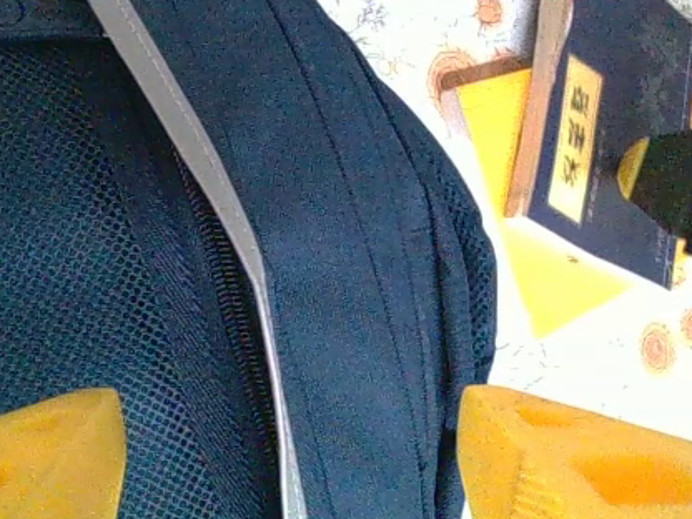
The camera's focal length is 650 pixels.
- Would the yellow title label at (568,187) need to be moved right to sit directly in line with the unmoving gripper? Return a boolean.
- False
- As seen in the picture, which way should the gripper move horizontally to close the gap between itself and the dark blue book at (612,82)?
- Right
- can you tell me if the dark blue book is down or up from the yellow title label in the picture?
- Up
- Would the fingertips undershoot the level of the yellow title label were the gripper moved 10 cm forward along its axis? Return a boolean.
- True
